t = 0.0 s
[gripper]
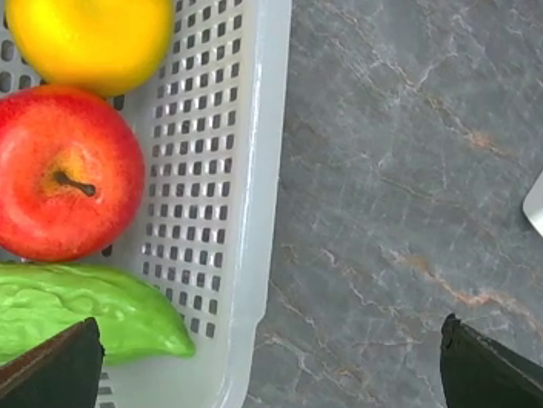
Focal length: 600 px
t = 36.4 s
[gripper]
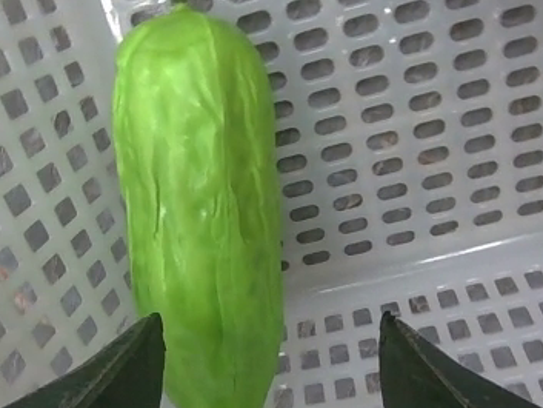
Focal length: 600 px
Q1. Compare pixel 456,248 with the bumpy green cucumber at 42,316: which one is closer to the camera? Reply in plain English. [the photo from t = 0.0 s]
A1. Looks like the bumpy green cucumber at 42,316.

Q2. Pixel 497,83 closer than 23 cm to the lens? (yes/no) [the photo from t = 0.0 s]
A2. no

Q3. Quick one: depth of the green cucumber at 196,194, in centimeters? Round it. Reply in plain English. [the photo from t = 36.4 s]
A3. Somewhere near 15 cm.

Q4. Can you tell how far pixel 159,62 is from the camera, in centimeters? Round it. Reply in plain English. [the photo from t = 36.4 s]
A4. It's about 15 cm away.

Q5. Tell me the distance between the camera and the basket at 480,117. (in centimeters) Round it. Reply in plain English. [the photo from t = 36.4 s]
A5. 20 cm from the camera.

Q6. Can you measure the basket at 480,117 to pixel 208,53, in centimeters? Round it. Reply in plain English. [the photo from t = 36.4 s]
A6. roughly 10 cm

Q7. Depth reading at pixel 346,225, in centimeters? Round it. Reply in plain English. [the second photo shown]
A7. About 22 cm from the camera.

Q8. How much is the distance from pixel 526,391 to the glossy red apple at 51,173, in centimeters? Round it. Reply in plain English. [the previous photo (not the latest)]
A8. Roughly 21 cm.

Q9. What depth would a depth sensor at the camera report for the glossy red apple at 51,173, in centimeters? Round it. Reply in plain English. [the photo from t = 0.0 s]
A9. It's 25 cm away.

